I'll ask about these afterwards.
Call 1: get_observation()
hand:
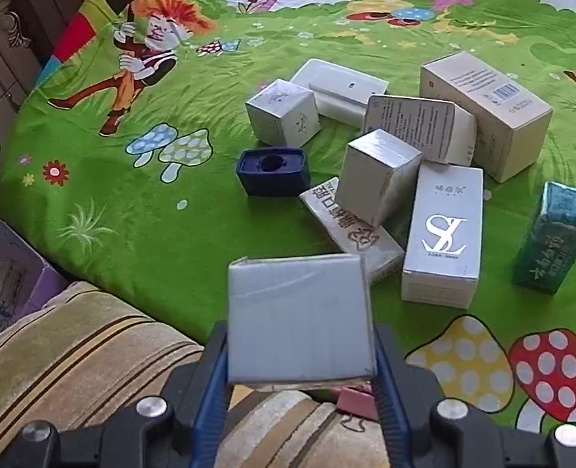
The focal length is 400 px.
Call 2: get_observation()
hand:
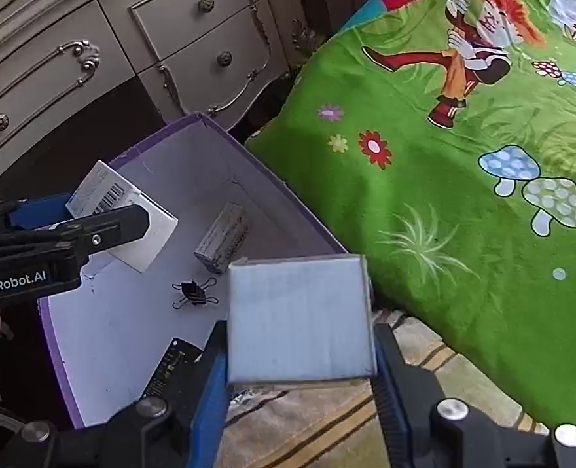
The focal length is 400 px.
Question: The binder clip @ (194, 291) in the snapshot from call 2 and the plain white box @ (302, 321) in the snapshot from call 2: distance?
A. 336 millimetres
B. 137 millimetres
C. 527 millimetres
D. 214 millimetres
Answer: A

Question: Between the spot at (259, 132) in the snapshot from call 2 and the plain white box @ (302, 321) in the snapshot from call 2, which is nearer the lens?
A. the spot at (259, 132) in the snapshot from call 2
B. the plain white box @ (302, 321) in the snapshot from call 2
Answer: B

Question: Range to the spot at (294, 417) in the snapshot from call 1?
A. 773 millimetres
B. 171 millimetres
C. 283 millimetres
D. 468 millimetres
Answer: B

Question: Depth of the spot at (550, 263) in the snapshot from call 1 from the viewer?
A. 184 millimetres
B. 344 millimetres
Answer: A

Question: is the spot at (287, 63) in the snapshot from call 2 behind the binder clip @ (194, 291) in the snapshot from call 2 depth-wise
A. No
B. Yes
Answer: B

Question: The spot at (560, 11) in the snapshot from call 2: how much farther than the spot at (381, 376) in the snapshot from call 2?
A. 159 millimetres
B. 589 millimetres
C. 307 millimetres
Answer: C

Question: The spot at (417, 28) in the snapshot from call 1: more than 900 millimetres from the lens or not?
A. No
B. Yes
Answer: A

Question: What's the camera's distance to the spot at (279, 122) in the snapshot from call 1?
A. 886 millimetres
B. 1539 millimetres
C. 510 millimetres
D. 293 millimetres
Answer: D

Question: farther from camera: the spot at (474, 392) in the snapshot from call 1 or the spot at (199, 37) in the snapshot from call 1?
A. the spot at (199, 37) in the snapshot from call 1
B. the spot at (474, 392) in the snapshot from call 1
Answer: A

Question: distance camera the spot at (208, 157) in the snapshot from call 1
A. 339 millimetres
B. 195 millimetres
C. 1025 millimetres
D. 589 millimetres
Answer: A

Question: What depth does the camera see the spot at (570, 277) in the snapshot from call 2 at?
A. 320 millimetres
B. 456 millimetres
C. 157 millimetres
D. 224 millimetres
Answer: D

